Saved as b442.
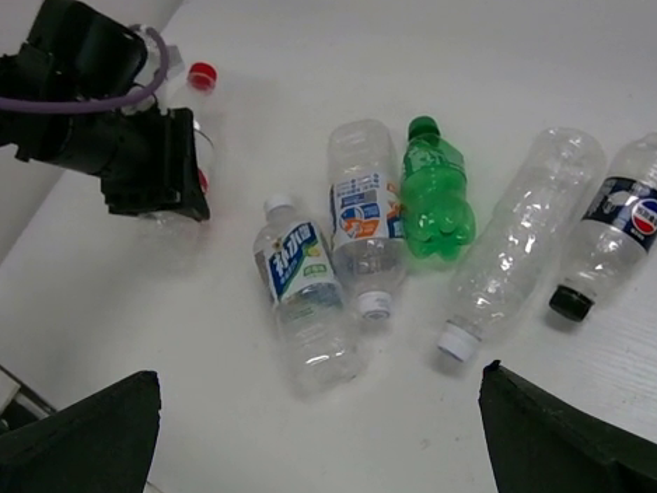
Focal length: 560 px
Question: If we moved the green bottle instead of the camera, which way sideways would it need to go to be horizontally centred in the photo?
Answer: left

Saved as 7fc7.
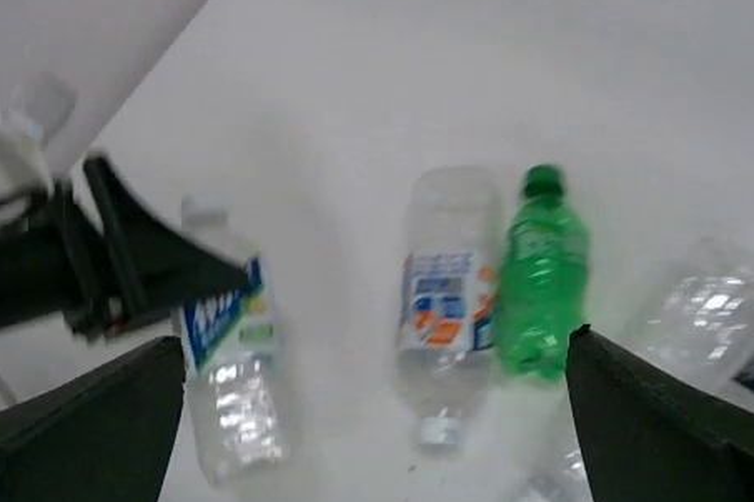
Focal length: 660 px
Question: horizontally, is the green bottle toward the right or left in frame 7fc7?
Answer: right

